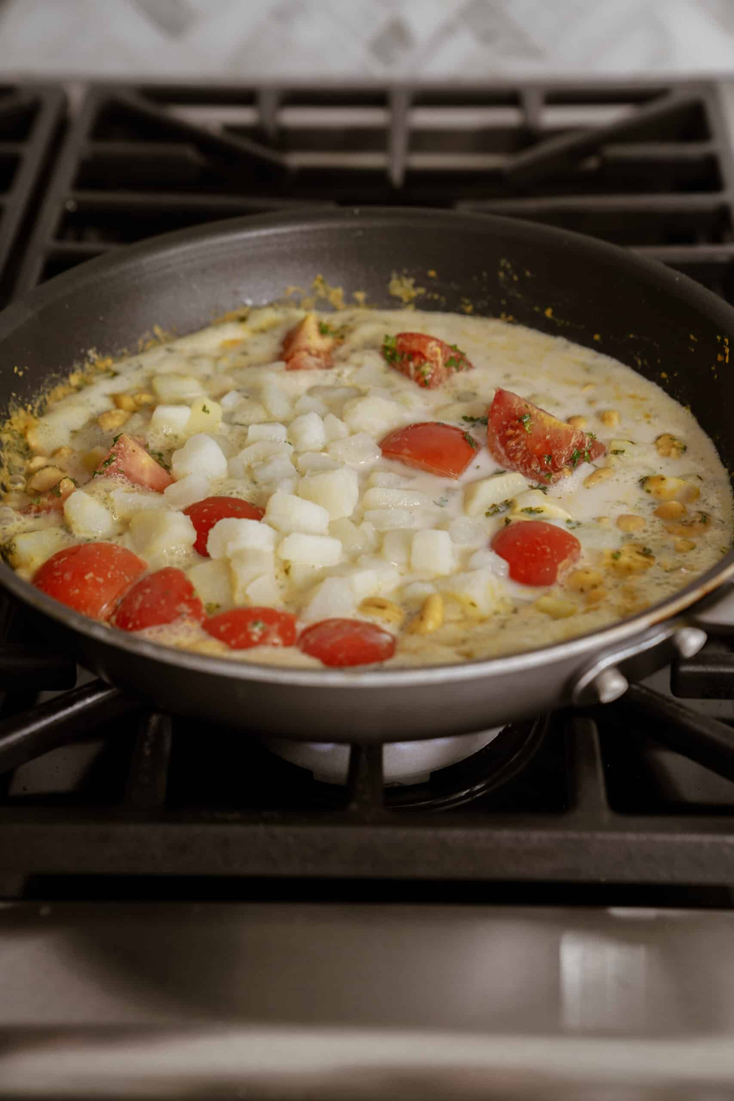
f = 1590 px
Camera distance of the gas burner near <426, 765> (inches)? 21.9 in
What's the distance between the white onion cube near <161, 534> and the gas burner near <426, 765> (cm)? 12.7 cm
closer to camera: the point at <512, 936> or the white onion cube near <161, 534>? the point at <512, 936>
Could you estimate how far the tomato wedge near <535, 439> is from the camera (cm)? 62.2 cm
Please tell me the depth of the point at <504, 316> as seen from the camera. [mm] 713 mm
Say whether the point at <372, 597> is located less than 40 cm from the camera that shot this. no
